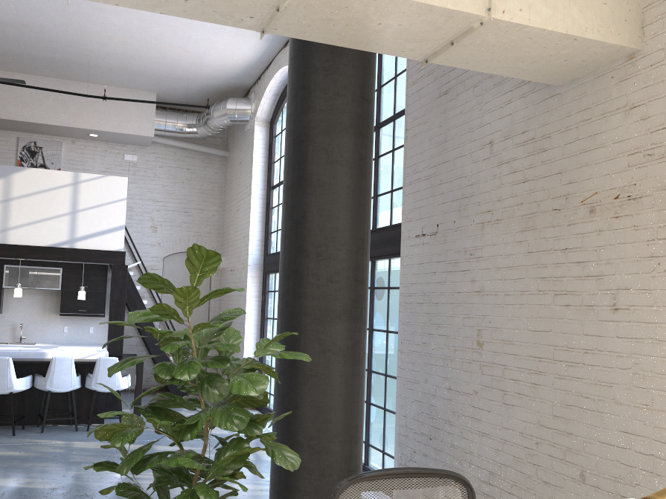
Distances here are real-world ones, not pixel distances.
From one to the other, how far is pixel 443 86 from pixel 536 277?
73.6 inches

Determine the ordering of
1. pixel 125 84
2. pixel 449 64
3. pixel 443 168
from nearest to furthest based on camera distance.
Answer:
pixel 449 64 < pixel 443 168 < pixel 125 84

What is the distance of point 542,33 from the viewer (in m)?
3.11

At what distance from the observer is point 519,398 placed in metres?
3.95

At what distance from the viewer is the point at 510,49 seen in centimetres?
330

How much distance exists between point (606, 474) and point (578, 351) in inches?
24.5

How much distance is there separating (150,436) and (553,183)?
6231 millimetres

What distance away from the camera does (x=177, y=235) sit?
1260 cm

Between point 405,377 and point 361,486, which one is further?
point 405,377

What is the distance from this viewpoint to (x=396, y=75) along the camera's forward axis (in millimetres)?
6600

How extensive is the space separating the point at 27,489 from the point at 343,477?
3547 mm

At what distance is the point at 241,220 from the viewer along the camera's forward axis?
11.4m

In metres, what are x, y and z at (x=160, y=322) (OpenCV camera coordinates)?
(-3.28, 1.39, 12.44)

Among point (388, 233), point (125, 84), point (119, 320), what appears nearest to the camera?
point (388, 233)

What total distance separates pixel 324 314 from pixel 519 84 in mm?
1933

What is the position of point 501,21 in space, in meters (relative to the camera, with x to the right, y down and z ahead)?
(0.76, -1.03, 3.00)

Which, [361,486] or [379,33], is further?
[379,33]

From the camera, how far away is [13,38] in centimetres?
955

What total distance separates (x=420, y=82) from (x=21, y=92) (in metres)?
8.26

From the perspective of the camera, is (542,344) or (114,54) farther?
(114,54)

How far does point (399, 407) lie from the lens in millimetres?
5395

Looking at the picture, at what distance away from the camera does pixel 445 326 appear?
189 inches

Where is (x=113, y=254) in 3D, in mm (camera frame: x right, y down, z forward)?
(-3201, 76, 9548)
